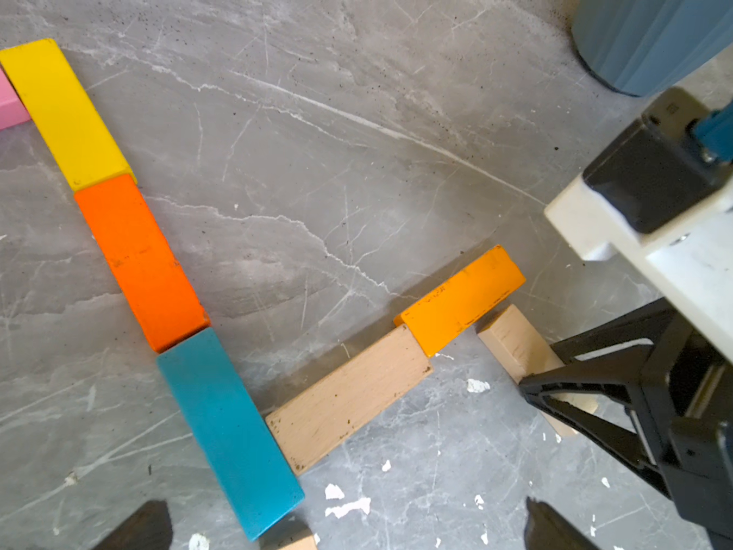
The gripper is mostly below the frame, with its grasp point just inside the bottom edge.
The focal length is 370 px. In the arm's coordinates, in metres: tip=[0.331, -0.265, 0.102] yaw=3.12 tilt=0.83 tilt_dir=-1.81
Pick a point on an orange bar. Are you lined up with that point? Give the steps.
Orange bar: at (169, 311)
Spot straight below the gripper: (301, 492)
Gap right in the image ≈ -0.068 m
Gap up in the image ≈ 0.078 m
Image right, in the arm's axes = (cos(yaw), sin(yaw)) = (cos(3.12), sin(3.12)) = (-1.000, 0.022)
Image up, in the arm's axes = (-sin(yaw), cos(yaw)) = (-0.022, -1.000)
Move = gap right * image right + gap up * image up = -0.068 * (-1.000, 0.022) + 0.078 * (-0.022, -1.000) = (0.066, -0.079) m
Target = tip + move = (0.331, -0.265) + (0.066, -0.079) = (0.397, -0.344) m
Distance to move = sqrt(0.066^2 + (-0.079)^2) = 0.103 m
Lined up (within 0.02 m)? 0.103 >= 0.02, so no
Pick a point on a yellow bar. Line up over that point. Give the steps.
Yellow bar: at (89, 157)
Spot straight below the gripper: (301, 492)
Gap right in the image ≈ -0.117 m
Gap up in the image ≈ 0.154 m
Image right, in the arm's axes = (cos(yaw), sin(yaw)) = (cos(3.12), sin(3.12)) = (-1.000, 0.022)
Image up, in the arm's axes = (-sin(yaw), cos(yaw)) = (-0.022, -1.000)
Move = gap right * image right + gap up * image up = -0.117 * (-1.000, 0.022) + 0.154 * (-0.022, -1.000) = (0.114, -0.157) m
Target = tip + move = (0.331, -0.265) + (0.114, -0.157) = (0.445, -0.422) m
Distance to move = sqrt(0.114^2 + (-0.157)^2) = 0.194 m
Lined up already (within 0.02 m)? 0.194 >= 0.02, so no
